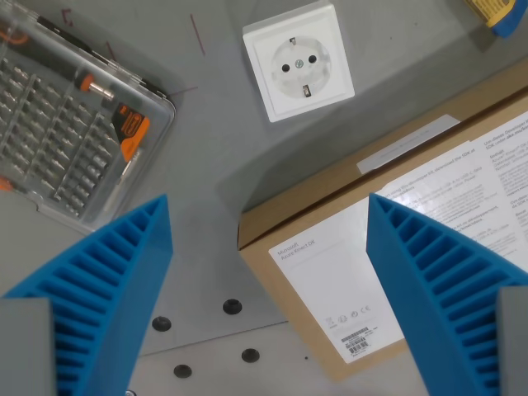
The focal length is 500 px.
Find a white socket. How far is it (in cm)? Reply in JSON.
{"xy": [295, 49], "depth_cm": 33.6}
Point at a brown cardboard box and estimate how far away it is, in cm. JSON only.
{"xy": [338, 187], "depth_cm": 35.7}
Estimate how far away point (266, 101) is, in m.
0.340
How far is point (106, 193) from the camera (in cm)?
39.8
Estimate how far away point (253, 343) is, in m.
0.488
